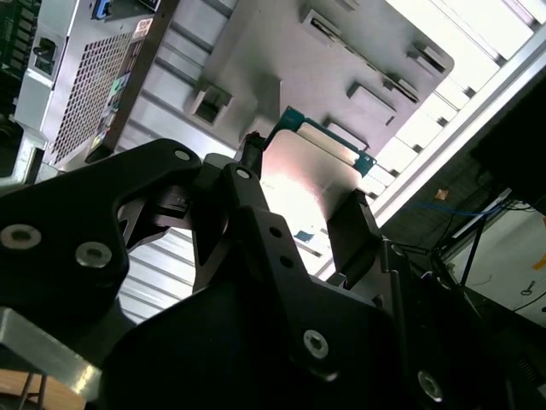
Prompt: I'd like the distance from the camera to the spot at x=339, y=157. In mm, please.
Response: 159 millimetres

Prompt: The spot at x=480, y=43 — depth? In mm, please.
Response: 339 millimetres

Prompt: Tell me the distance from the viewpoint to the spot at x=297, y=120. In mm, please.
Response: 164 millimetres

Prompt: What is the Euclidean distance between the spot at x=188, y=304 and the spot at x=88, y=237? In mm, please.
Response: 24 millimetres

Prompt: For this photo, is the spot at x=462, y=26 or the spot at x=88, y=237 closer to the camera?
Response: The spot at x=88, y=237

Prompt: Is it the spot at x=49, y=148 or the spot at x=188, y=304 that's closer to the camera?
Response: The spot at x=188, y=304

